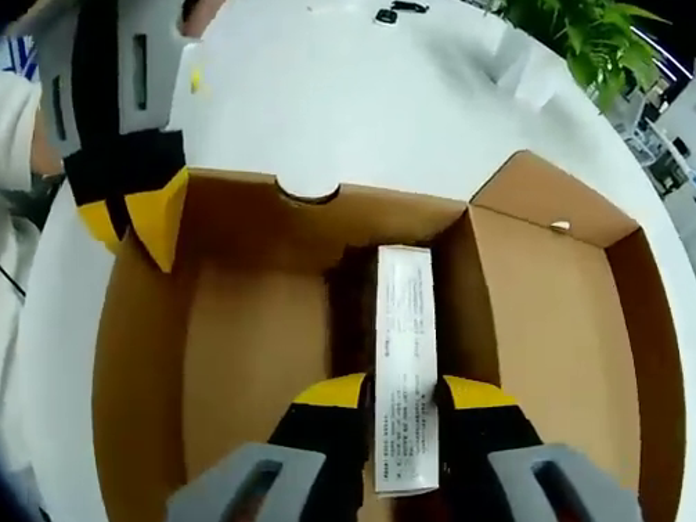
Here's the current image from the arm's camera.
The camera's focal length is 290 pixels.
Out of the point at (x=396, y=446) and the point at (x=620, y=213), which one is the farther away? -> point at (x=620, y=213)
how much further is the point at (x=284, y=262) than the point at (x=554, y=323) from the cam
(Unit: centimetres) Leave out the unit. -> 6.4
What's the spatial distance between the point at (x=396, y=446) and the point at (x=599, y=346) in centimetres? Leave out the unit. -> 12.8
